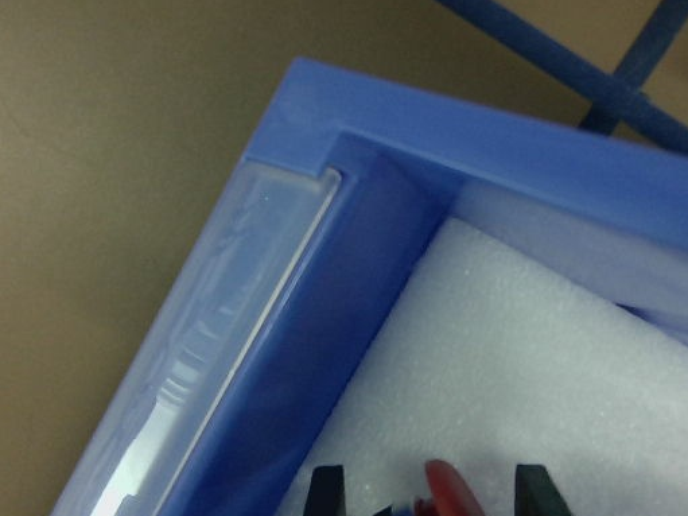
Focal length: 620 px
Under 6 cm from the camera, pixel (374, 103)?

No.

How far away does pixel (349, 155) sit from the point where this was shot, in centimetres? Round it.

The camera sees pixel (349, 155) at a depth of 13 cm.

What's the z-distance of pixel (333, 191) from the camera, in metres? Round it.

In camera coordinates, pixel (333, 191) has a depth of 0.14 m.

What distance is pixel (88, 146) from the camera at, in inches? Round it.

In camera coordinates, pixel (88, 146) has a depth of 8 in.

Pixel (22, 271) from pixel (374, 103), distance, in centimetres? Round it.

The distance of pixel (22, 271) from pixel (374, 103) is about 14 cm.

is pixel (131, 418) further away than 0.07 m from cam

Yes.

